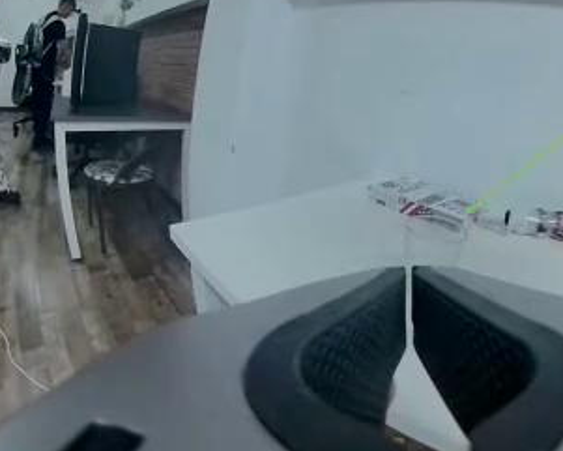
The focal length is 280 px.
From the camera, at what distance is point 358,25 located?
743mm

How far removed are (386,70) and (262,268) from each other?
666 millimetres

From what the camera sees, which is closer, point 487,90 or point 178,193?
point 487,90

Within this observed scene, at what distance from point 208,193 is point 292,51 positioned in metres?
0.721

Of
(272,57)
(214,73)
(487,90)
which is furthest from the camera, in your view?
(214,73)

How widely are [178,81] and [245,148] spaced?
1.289 m

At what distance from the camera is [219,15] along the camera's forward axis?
104.7cm

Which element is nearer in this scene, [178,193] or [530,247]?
[530,247]

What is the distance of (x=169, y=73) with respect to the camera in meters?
2.119

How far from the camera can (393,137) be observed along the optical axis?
769 millimetres

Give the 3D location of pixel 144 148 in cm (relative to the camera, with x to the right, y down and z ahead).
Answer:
(-97.6, -47.0, 203.5)

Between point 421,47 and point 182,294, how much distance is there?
1502 mm

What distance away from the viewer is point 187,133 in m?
1.693

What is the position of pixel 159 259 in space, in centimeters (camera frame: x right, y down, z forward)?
(-69.1, 20.9, 176.6)

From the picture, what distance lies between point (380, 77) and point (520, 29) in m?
0.443

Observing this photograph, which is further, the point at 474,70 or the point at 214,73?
the point at 214,73

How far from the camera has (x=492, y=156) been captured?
560 mm

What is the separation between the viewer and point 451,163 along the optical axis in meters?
0.654

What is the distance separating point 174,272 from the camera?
1674mm

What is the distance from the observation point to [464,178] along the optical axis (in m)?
0.640

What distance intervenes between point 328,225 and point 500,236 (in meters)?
0.370

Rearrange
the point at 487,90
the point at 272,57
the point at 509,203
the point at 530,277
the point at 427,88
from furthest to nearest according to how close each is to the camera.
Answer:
the point at 272,57, the point at 427,88, the point at 509,203, the point at 487,90, the point at 530,277

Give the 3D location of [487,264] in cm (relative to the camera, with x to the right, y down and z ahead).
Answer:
(33.8, 9.3, 41.8)
